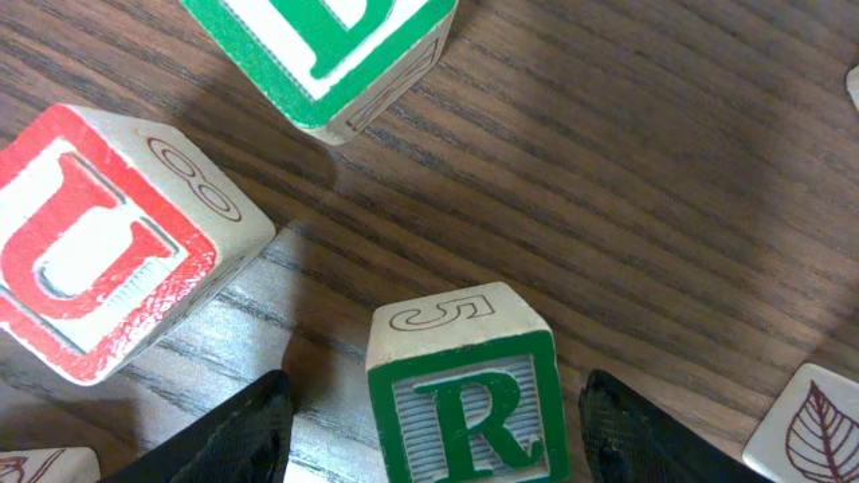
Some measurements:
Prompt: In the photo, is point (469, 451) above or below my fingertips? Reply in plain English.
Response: In the photo, point (469, 451) is below the fingertips.

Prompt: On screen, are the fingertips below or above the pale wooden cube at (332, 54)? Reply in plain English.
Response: The fingertips appear below the pale wooden cube at (332, 54) in the shot.

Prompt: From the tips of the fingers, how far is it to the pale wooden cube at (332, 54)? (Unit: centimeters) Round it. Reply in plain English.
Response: Distance from the fingertips to the pale wooden cube at (332, 54): 7 cm.

